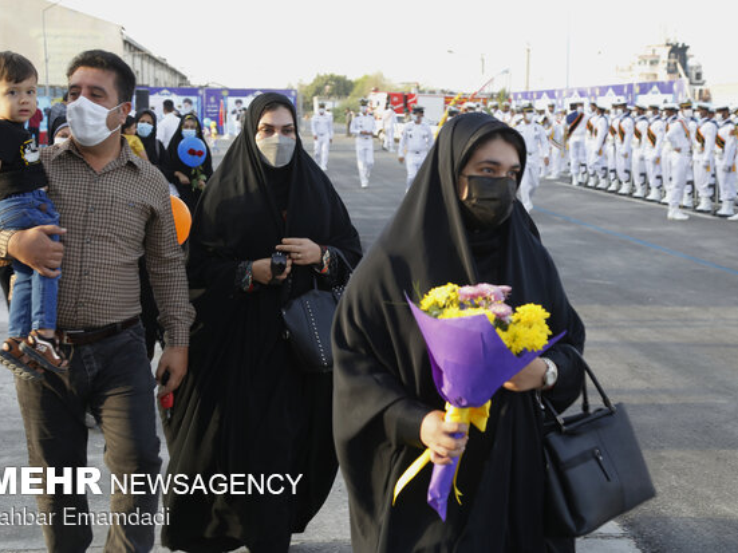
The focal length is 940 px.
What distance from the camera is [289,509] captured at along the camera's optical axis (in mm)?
3828

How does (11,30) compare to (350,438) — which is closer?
(350,438)

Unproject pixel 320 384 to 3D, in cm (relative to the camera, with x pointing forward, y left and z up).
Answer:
(396, 20, -46)

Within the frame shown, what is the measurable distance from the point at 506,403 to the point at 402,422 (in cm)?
31

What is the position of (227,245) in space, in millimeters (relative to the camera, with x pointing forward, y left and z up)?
(3911, 591, 128)

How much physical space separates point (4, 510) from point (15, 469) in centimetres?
51

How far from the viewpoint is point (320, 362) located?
3.71 meters

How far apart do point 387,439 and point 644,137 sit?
69.8 ft

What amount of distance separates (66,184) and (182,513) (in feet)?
4.88

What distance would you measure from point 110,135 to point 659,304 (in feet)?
24.9

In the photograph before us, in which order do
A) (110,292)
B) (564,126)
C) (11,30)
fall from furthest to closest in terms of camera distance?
1. (11,30)
2. (564,126)
3. (110,292)

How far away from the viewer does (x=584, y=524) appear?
2.44m

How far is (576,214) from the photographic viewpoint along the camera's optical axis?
18.7 meters

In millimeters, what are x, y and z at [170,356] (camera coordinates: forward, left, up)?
(3452, 728, -295)

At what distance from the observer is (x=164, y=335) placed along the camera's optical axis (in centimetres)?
380

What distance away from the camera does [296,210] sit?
3.93 meters

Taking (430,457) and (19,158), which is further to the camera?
(19,158)

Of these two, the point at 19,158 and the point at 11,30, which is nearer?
the point at 19,158

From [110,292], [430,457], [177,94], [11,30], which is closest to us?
[430,457]

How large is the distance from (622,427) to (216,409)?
5.97 ft

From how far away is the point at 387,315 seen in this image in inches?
99.3

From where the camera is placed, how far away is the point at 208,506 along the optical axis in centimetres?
386

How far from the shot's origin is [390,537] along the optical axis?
2.54 m
